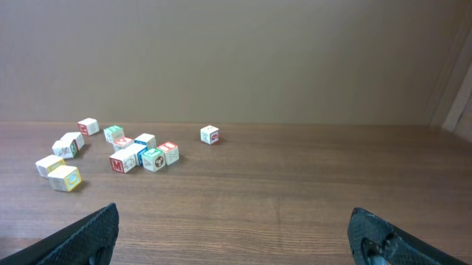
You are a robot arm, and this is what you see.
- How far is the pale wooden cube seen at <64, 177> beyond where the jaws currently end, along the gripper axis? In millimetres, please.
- Approximately 236 millimetres.
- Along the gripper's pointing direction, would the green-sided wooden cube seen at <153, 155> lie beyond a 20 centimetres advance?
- Yes.
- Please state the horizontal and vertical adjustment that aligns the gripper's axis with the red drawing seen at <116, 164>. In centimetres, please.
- Left: 21.2 centimetres, then down: 16.0 centimetres.
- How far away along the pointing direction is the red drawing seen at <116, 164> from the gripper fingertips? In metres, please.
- Approximately 0.291 metres.
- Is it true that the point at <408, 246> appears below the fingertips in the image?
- Yes.
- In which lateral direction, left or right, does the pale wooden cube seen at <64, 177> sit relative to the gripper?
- Left.
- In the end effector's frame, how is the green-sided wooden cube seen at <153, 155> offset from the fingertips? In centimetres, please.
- Left: 14.7 centimetres, then down: 14.6 centimetres, then forward: 30.0 centimetres.
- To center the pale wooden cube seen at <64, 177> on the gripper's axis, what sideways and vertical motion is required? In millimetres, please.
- Left: 269 millimetres, then down: 151 millimetres.
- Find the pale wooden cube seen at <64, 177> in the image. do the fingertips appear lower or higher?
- Lower.
